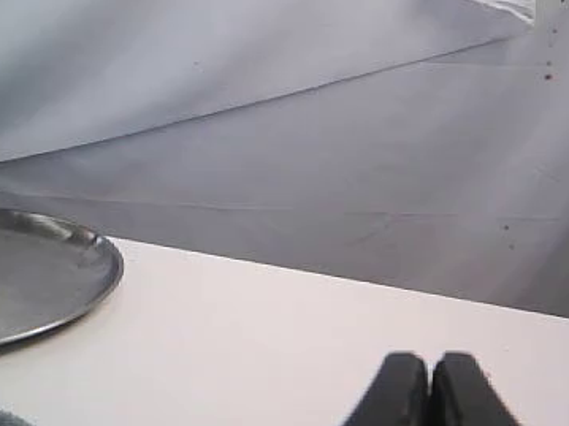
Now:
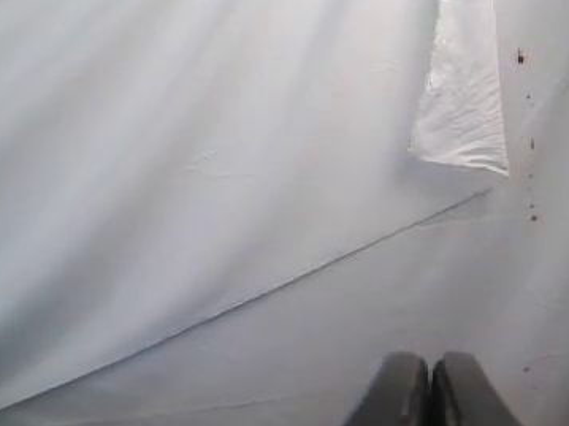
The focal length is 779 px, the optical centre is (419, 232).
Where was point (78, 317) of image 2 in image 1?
[63, 89]
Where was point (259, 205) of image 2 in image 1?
[266, 6]
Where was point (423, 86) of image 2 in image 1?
out of view
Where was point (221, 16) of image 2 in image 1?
out of view
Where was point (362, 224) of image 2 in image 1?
[370, 48]
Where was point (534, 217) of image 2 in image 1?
[548, 76]
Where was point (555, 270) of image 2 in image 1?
[557, 133]
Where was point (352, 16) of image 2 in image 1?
out of view
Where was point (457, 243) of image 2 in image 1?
[464, 87]
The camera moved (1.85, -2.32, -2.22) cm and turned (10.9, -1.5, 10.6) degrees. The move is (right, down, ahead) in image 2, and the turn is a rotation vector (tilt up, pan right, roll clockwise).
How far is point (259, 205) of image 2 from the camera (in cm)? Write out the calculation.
In image 1: (266, 6)
Lens distortion: small
With the camera's turn undone = (266, 6) rotated by (-10.9, 1.5, -10.6) degrees = (268, 189)
Disparity in y = 189 − 205 = -16 px
Pixels from centre = 189 − 232 = -43 px
Depth = (focal length × move down − pixels from centre × move ahead) ÷ disparity = (779 × (-2.32) − (-43) × (-2.22)) ÷ (-16) = (-1807.28 − 95.46) ÷ (-16) = -1902.74 ÷ (-16) = 118.9 cm
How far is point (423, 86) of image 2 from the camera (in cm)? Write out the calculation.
In image 1: out of view, so can't triangulate
Depth ≈ 118.7 cm
